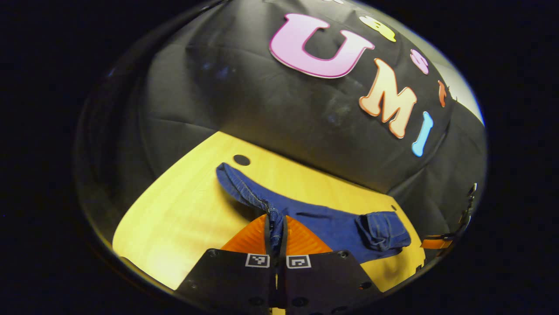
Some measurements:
[INFO] the jeans @ (x=323, y=223) z distance from camera: 24.9cm
[INFO] measured depth of pixel (x=374, y=80): 34.0cm
[INFO] range to pixel (x=184, y=199): 18.8cm
